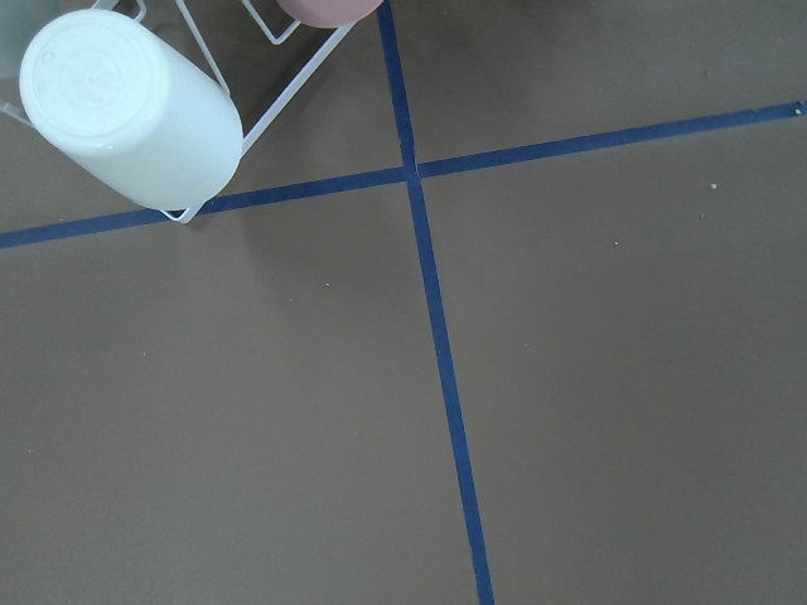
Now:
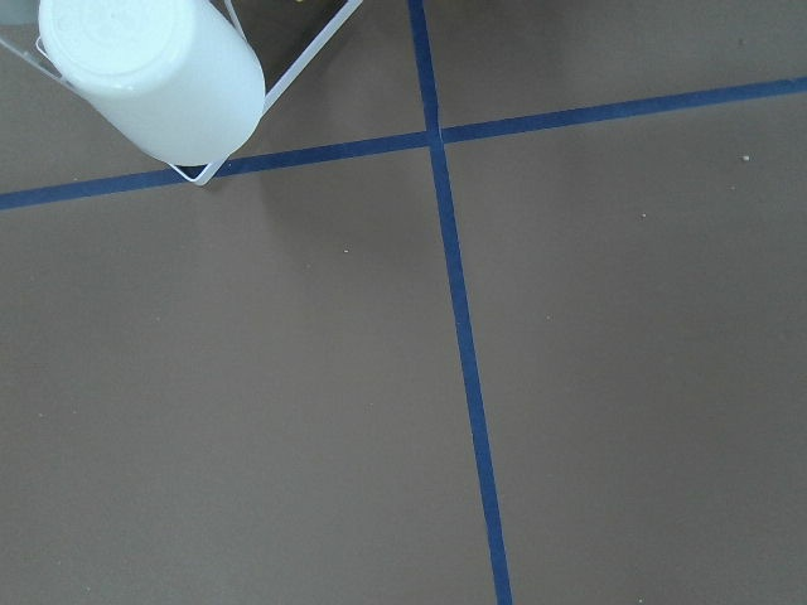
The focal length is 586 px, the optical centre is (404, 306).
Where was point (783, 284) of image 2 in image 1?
[753, 307]
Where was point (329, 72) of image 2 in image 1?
[308, 111]
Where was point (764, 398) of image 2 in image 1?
[739, 419]
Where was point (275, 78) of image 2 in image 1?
[254, 120]
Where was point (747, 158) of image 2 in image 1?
[714, 186]
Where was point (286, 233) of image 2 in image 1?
[269, 268]
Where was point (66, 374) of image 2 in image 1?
[55, 411]
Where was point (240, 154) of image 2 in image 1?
[221, 193]
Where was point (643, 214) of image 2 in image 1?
[615, 243]
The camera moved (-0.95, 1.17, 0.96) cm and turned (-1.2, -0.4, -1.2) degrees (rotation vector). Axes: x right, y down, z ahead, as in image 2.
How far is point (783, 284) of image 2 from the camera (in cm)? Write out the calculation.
In image 1: (753, 307)
Lens distortion: small
Corrected for the turn = (753, 307) rotated by (1.2, 0.4, 1.2) degrees = (759, 302)
Parallax in x = 759 − 783 = -24 px
Pixels from centre = 759 − 404 = 355 px
Depth = (focal length × move right − pixels from centre × move ahead) ÷ parallax = (586 × (-0.95) − 355 × 0.96) ÷ (-24) = (-556.7 − 340.8) ÷ (-24) = -897.5 ÷ (-24) = 37.4 cm
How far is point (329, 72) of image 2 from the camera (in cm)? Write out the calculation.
In image 1: (308, 111)
Lens distortion: small
Corrected for the turn = (308, 111) rotated by (1.2, 0.4, 1.2) degrees = (316, 96)
Parallax in y = 96 − 72 = 24 px
Pixels from centre = 96 − 306 = -210 px
Depth = (focal length × move down − pixels from centre × move ahead) ÷ parallax = (586 × 1.17 − (-210) × 0.96) ÷ 24 = (685.62 − (-201.6)) ÷ 24 = 887.22 ÷ 24 = 37.0 cm
